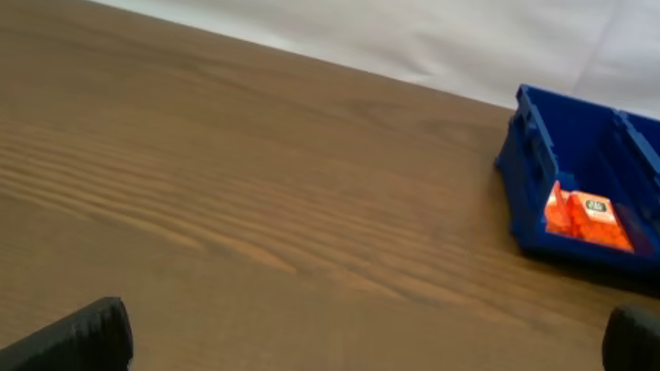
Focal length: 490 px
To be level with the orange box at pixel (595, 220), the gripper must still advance 261 mm.
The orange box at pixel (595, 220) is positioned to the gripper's right.
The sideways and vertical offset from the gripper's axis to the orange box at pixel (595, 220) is 172 mm right and 147 mm down.
